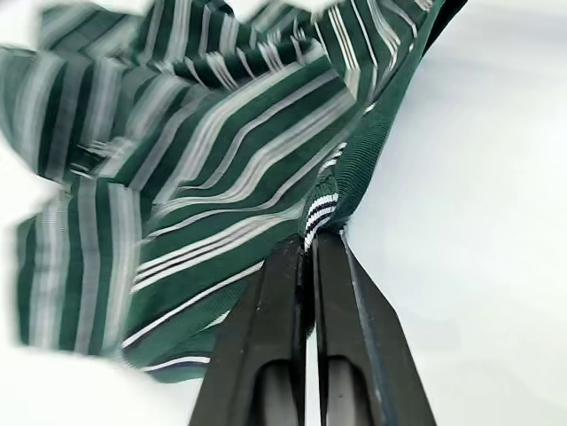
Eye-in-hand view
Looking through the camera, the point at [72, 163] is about 19.4cm away.
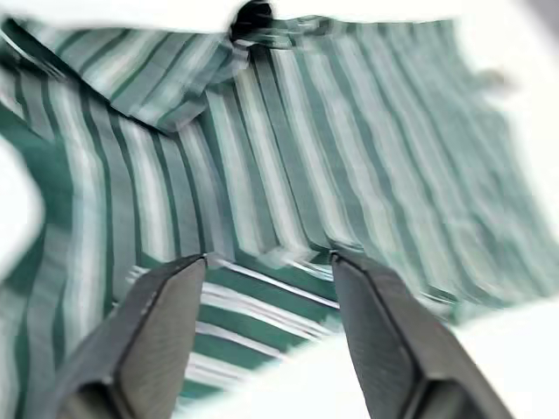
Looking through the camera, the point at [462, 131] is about 24.3cm away.
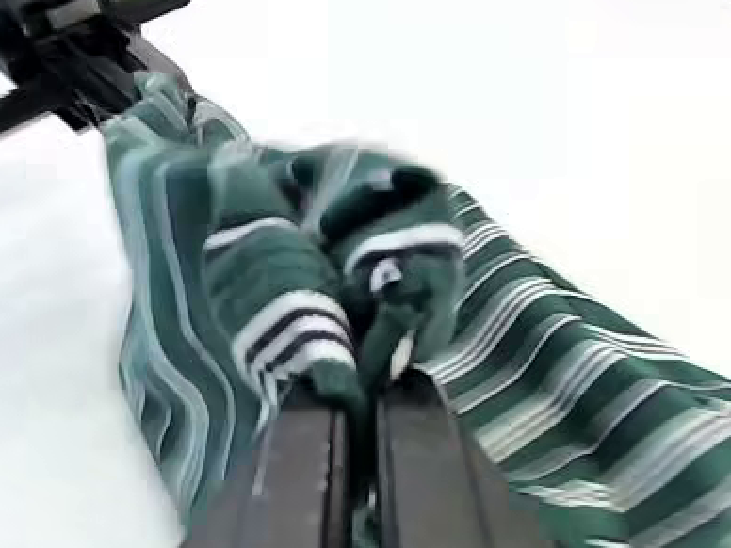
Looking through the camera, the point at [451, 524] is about 6.0cm away.
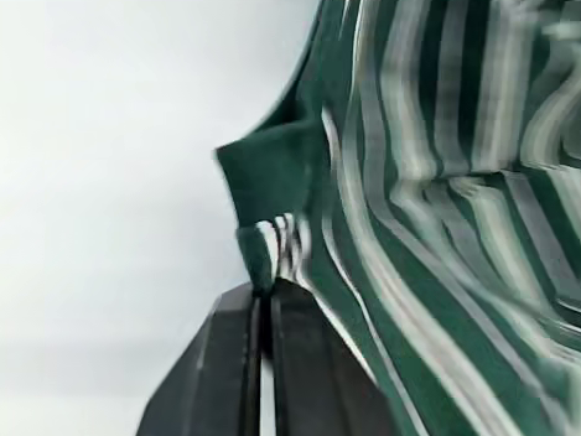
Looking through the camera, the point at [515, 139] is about 18.5cm away.
